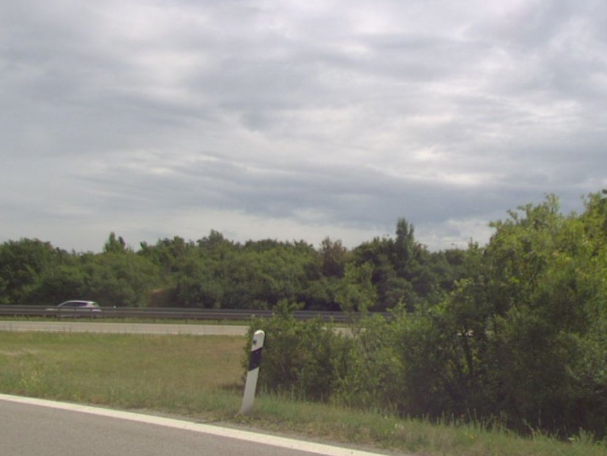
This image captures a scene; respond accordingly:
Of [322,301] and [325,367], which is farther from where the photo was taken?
[322,301]

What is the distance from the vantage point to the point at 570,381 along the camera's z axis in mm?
10872

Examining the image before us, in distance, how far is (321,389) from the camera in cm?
1682

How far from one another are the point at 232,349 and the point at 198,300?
33.5 m

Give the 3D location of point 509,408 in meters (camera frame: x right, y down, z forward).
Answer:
(3.60, 3.06, 12.32)

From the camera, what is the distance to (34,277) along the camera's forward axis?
65.9 metres

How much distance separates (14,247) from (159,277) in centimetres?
1517

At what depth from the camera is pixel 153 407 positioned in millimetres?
9598

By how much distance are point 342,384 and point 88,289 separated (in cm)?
5096

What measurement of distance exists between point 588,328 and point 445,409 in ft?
13.3

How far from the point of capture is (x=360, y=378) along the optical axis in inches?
670

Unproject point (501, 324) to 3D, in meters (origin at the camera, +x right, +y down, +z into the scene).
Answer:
(3.91, 1.86, 14.07)

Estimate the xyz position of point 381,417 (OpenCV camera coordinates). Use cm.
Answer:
(149, 348, 1338)

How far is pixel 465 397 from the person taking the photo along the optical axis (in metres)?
12.9

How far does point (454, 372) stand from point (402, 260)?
50.8 m

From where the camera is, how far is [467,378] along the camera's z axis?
1353cm

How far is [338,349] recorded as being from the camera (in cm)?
1661

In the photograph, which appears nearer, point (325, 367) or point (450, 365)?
point (450, 365)

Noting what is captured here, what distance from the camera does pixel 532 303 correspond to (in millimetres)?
13378

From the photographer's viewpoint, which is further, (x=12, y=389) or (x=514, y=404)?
(x=514, y=404)

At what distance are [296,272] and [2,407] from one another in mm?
58089

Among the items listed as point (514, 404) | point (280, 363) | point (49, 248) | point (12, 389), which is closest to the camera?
point (12, 389)

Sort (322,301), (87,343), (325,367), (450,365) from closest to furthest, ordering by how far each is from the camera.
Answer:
1. (450,365)
2. (325,367)
3. (87,343)
4. (322,301)
